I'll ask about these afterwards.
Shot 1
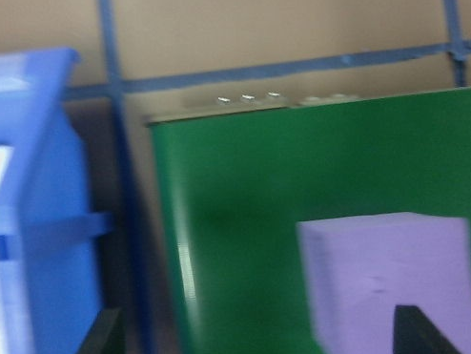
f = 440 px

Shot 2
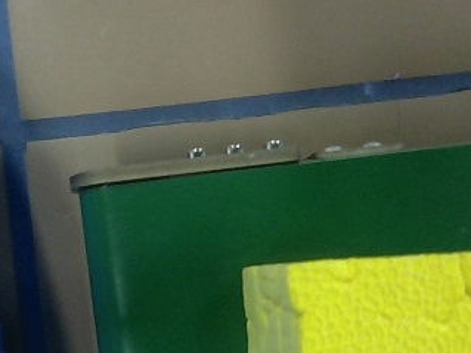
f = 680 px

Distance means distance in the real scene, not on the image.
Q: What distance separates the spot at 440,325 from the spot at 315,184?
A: 73 mm.
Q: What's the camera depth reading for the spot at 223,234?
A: 251 mm.
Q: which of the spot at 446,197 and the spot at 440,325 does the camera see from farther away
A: The spot at 446,197.
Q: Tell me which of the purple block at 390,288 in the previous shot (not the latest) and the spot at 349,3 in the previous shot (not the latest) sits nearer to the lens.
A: The purple block at 390,288 in the previous shot (not the latest).
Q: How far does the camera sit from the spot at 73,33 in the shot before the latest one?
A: 304 mm.
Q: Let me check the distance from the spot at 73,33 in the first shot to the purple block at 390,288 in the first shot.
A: 260 mm.
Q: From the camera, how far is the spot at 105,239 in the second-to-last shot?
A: 307 mm.
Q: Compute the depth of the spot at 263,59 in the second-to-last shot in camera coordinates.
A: 303 mm.
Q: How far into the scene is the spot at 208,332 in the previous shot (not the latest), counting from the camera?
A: 237 mm.
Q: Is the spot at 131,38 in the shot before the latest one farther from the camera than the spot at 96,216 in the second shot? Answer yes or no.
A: Yes.
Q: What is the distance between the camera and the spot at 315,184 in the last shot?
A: 257 mm.
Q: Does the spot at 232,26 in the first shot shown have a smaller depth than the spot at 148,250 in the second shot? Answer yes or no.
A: No.
